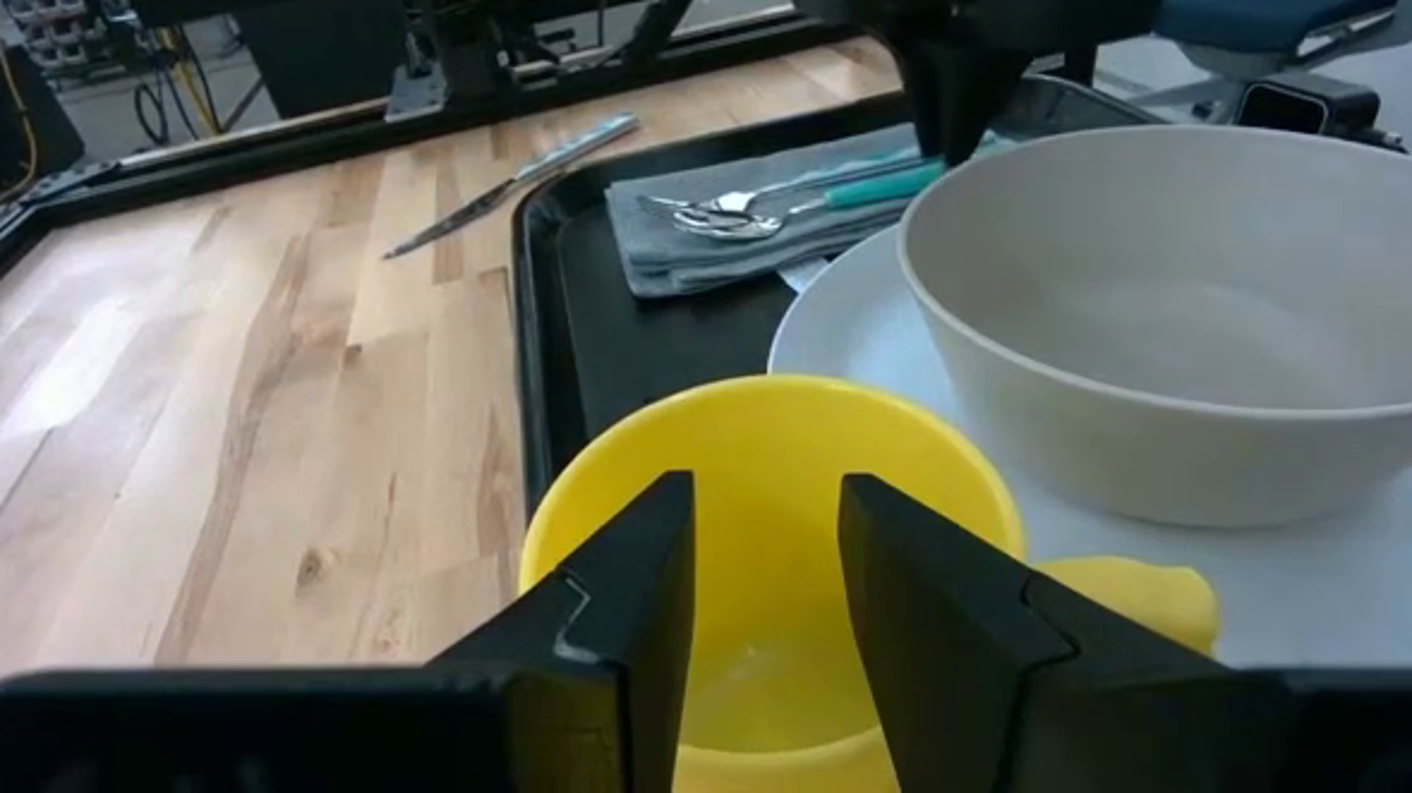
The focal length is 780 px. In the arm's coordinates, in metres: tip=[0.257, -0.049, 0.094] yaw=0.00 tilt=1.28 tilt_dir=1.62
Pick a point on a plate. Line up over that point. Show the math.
Plate: at (1338, 597)
Spot straight below the gripper: below the image
Offset right in the image ≈ 0.145 m
Offset up in the image ≈ 0.052 m
Image right, in the arm's axes = (cos(yaw), sin(yaw)) = (cos(0.00), sin(0.00)) = (1.000, 0.000)
Image up, in the arm's axes = (-sin(yaw), cos(yaw)) = (0.000, 1.000)
Move = offset right × image right + offset up × image up = 0.145 × (1.000, 0.000) + 0.052 × (0.000, 1.000) = (0.145, 0.052) m
Goal = tip + move = (0.257, -0.049) + (0.145, 0.052) = (0.402, 0.003) m
Length of the move = √(0.145² + 0.052²) = 0.154 m
Lined up already (within 0.02 m)? 0.154 ≥ 0.02, so no
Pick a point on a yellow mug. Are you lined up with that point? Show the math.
Yellow mug: at (773, 434)
Spot straight below the gripper: below the image
Offset right in the image ≈ 0.002 m
Offset up in the image ≈ 0.062 m
Image right, in the arm's axes = (cos(yaw), sin(yaw)) = (cos(0.00), sin(0.00)) = (1.000, 0.000)
Image up, in the arm's axes = (-sin(yaw), cos(yaw)) = (0.000, 1.000)
Move = offset right × image right + offset up × image up = 0.002 × (1.000, 0.000) + 0.062 × (0.000, 1.000) = (0.002, 0.062) m
Goal = tip + move = (0.257, -0.049) + (0.002, 0.062) = (0.259, 0.013) m
Length of the move = √(0.002² + 0.062²) = 0.062 m
Lined up (within 0.02 m)? 0.062 ≥ 0.02, so no
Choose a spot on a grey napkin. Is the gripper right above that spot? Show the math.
Grey napkin: at (677, 264)
Spot straight below the gripper: below the image
Offset right in the image ≈ -0.038 m
Offset up in the image ≈ 0.273 m
Image right, in the arm's axes = (cos(yaw), sin(yaw)) = (cos(0.00), sin(0.00)) = (1.000, 0.000)
Image up, in the arm's axes = (-sin(yaw), cos(yaw)) = (0.000, 1.000)
Move = offset right × image right + offset up × image up = -0.038 × (1.000, 0.000) + 0.273 × (0.000, 1.000) = (-0.038, 0.273) m
Goal = tip + move = (0.257, -0.049) + (-0.038, 0.273) = (0.219, 0.224) m
Length of the move = √((-0.038)² + 0.273²) = 0.276 m
Lined up (within 0.02 m)? 0.276 ≥ 0.02, so no
